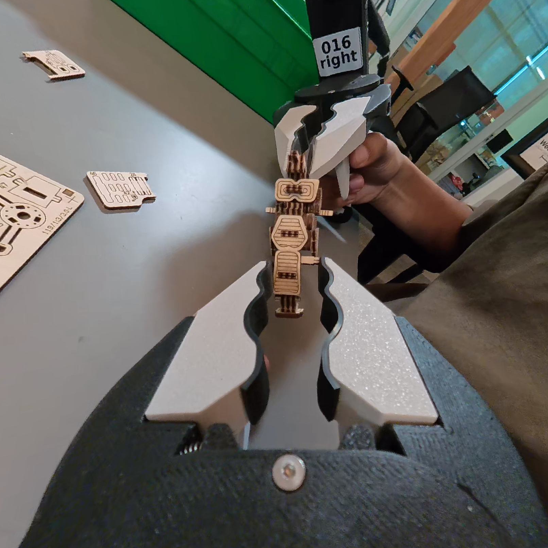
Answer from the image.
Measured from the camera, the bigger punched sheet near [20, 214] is 149 mm away.
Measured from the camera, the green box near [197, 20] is 310 mm away.
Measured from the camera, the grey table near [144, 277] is 168 mm away.
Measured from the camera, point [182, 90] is 300 mm away.
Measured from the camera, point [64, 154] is 183 mm away.
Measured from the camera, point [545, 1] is 3592 mm away.
